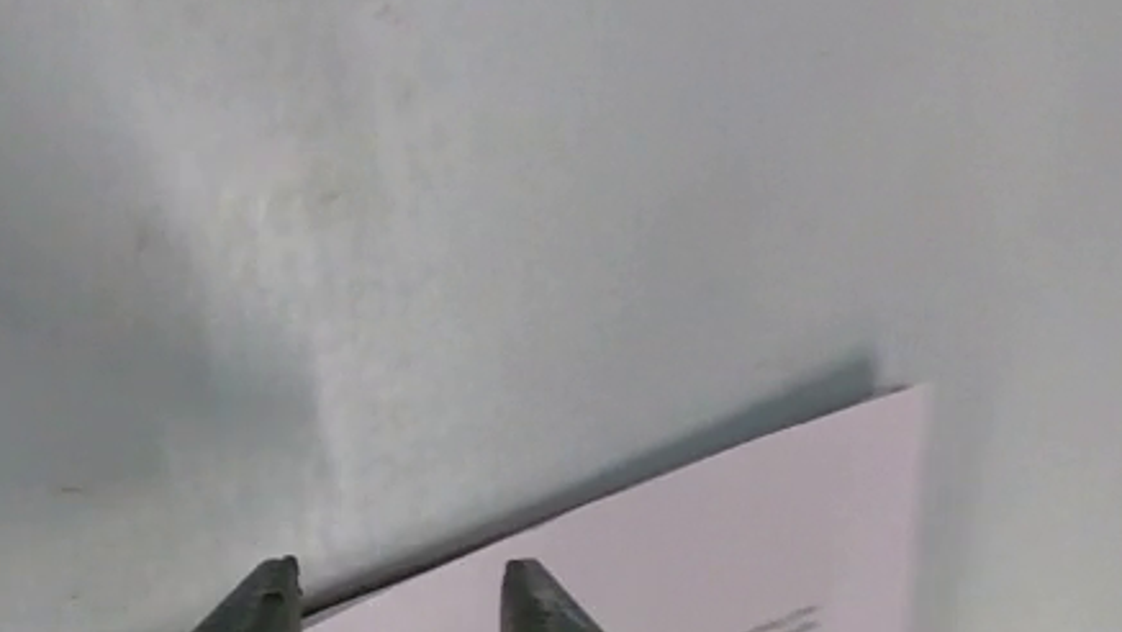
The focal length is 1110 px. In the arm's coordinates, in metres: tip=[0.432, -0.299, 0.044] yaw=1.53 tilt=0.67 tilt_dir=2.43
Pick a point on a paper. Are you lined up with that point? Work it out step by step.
Paper: pixel (738, 569)
Spot straight below the gripper: (319, 509)
Error right in the picture ≈ 0.088 m
Error up in the picture ≈ -0.031 m
Picture right, in the arm's axes = (cos(yaw), sin(yaw)) = (cos(1.53), sin(1.53)) = (0.041, 0.999)
Picture up, in the arm's axes = (-sin(yaw), cos(yaw)) = (-0.999, 0.041)
Move = error right · picture right + error up · picture up = 0.088 · (0.041, 0.999) + (-0.031) · (-0.999, 0.041) = (0.035, 0.087) m
Target = tip + move = (0.432, -0.299) + (0.035, 0.087) = (0.467, -0.212) m
Length of the move = √(0.035² + 0.087²) = 0.094 m
Lined up (within 0.02 m)? 0.094 ≥ 0.02, so no
